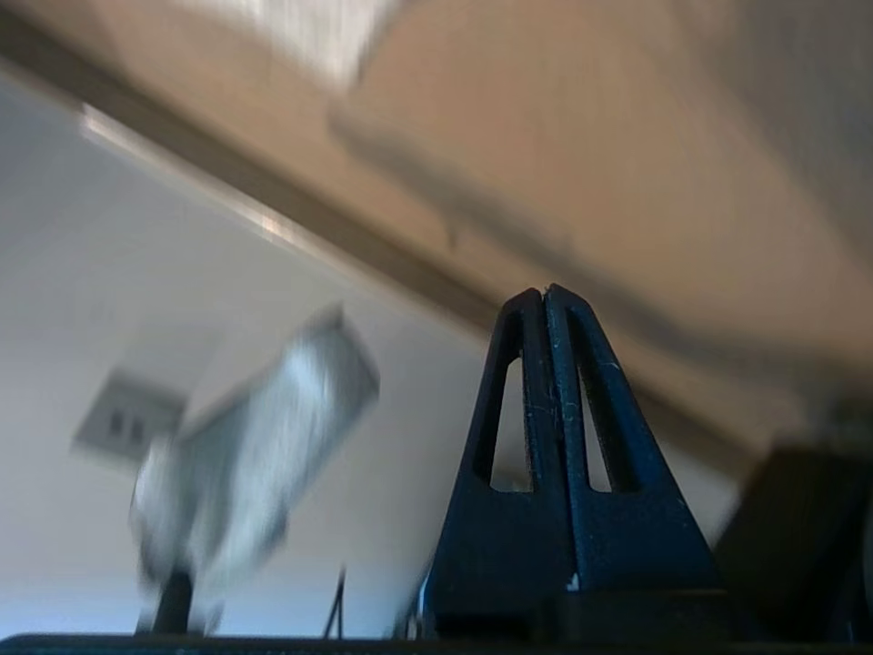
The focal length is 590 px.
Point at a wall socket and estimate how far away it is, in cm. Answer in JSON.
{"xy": [136, 410], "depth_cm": 66.9}
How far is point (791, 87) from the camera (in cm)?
17.3
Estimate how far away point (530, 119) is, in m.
0.278
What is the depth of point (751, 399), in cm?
63.8
